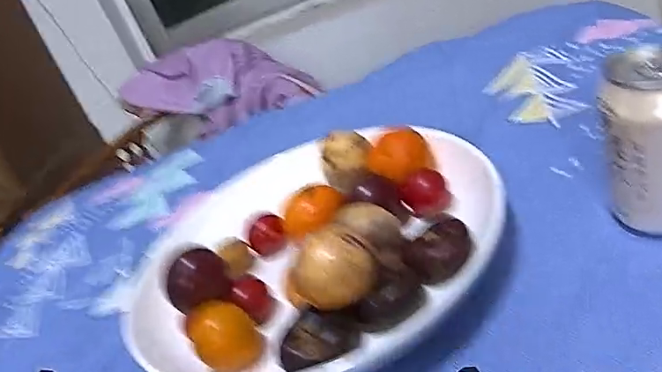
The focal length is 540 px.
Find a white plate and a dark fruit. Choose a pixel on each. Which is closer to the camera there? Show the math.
White plate: at (152, 328), depth ~ 34.1 cm
Dark fruit: at (196, 276), depth ~ 30.7 cm
Depths: 30.7 < 34.1
Closer to the camera: dark fruit
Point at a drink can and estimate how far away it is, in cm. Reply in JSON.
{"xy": [651, 89], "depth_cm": 20.4}
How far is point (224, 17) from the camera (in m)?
1.502
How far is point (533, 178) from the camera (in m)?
0.338
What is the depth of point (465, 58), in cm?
53.3
